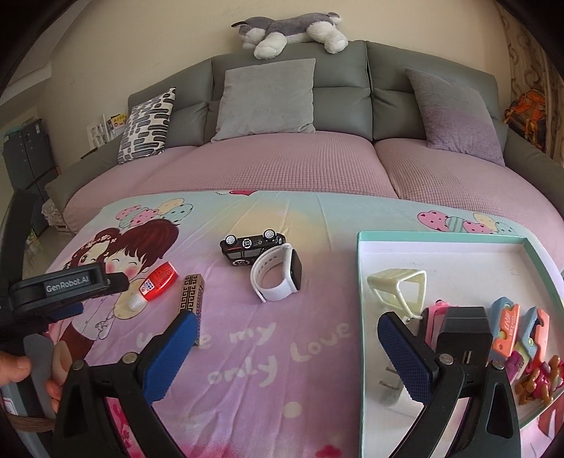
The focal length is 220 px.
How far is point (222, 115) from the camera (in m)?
0.726
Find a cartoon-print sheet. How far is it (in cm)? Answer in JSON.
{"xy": [271, 379], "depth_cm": 15.2}
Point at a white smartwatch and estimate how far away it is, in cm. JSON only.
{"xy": [282, 250], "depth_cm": 23.0}
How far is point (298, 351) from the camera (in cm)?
16.8
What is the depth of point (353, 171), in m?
0.442
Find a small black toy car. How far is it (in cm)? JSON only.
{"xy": [241, 252], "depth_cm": 23.3}
